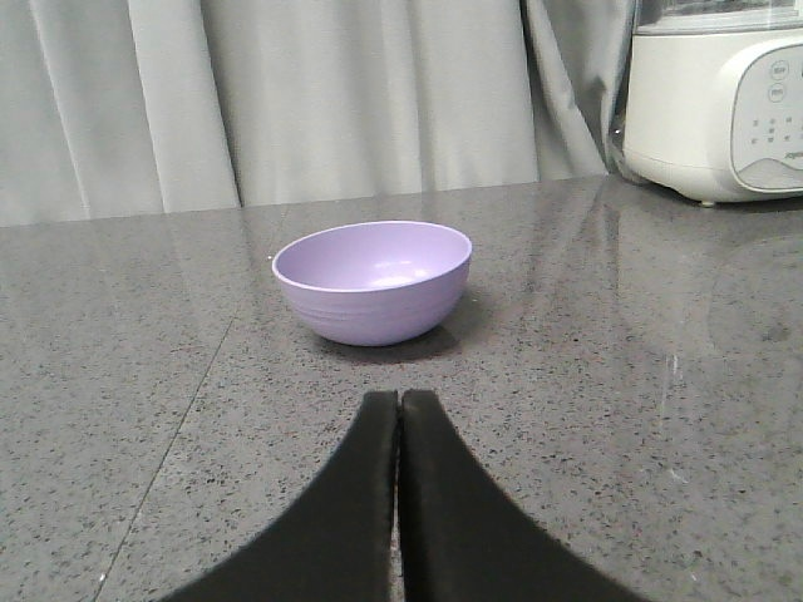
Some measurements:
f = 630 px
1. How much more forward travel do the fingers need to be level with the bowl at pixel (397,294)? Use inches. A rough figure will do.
9in
